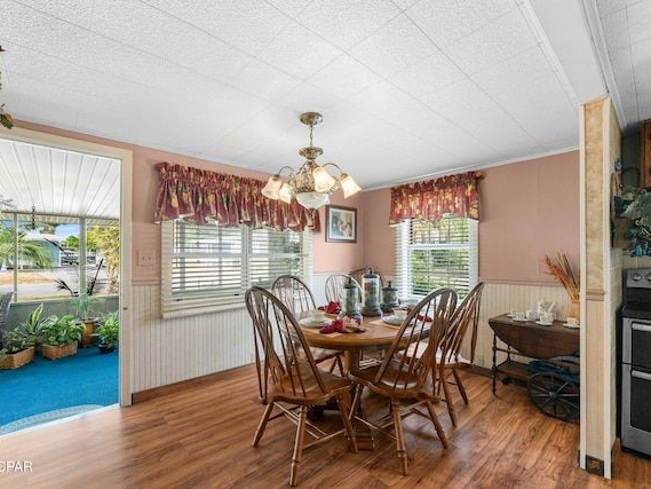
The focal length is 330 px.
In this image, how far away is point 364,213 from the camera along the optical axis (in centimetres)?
462

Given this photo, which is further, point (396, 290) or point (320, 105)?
point (396, 290)

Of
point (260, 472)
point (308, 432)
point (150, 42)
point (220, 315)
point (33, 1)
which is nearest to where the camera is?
point (33, 1)

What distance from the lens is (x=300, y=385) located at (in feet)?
6.40

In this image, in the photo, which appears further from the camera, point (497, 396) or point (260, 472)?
point (497, 396)

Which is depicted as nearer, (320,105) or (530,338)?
(320,105)

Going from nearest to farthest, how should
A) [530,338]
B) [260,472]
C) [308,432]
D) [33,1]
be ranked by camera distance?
1. [33,1]
2. [260,472]
3. [308,432]
4. [530,338]

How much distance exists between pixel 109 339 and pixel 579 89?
5.35 m

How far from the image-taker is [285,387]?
1.94m

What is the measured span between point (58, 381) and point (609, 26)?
16.1 feet

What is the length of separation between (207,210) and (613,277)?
3.10m

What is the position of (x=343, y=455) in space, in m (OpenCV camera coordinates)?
(0.11, 1.27, 1.98)

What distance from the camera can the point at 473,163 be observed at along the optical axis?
11.1 ft

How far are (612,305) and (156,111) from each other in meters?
3.12

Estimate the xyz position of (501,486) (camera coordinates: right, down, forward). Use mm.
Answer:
(920, 1265, 1738)

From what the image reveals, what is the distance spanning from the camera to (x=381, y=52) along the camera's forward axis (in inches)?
61.5

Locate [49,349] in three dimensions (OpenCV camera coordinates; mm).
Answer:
(-3410, 1301, 3927)

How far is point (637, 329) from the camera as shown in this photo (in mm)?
1970

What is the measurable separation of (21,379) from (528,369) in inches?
193

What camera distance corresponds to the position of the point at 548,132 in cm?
258

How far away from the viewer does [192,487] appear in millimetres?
1697

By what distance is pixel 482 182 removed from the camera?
3.47 meters

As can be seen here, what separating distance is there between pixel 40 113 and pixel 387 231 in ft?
11.7
